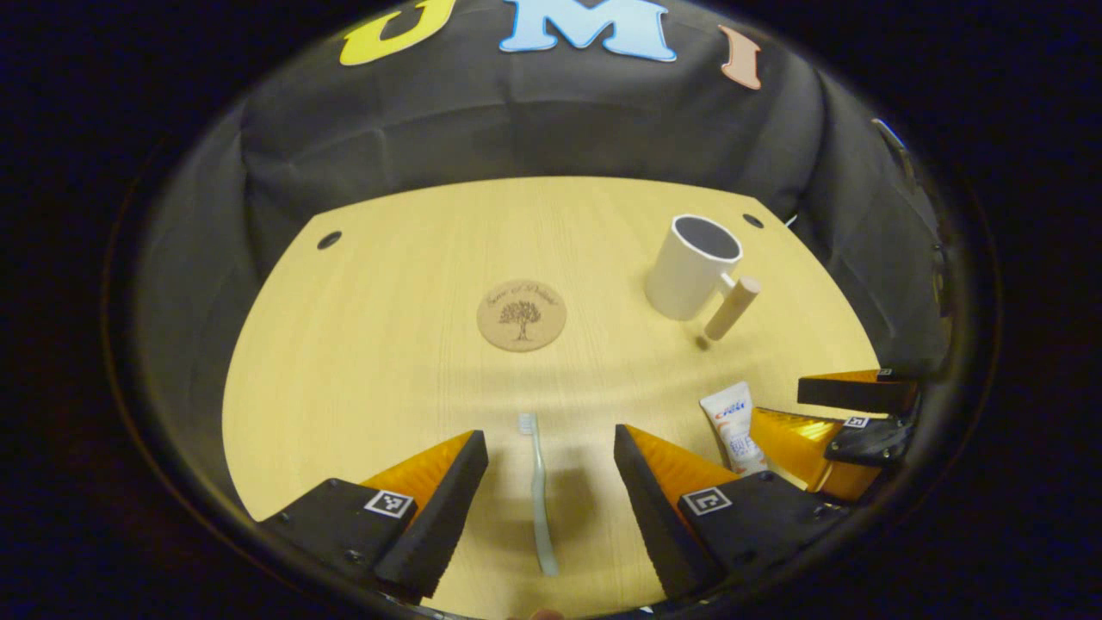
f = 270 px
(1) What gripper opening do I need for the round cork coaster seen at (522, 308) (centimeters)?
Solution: It measures about 9.4 centimeters.
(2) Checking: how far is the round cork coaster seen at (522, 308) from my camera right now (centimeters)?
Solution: It's 29.5 centimeters away.
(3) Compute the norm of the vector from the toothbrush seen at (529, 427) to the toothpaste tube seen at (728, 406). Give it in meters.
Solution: I'd say 0.186 meters.
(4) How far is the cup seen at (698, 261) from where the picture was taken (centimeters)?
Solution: Roughly 22.0 centimeters.
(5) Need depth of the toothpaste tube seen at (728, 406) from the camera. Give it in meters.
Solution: I'd say 0.207 meters.
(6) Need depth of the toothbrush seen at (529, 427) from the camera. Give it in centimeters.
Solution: Depth: 21.7 centimeters.
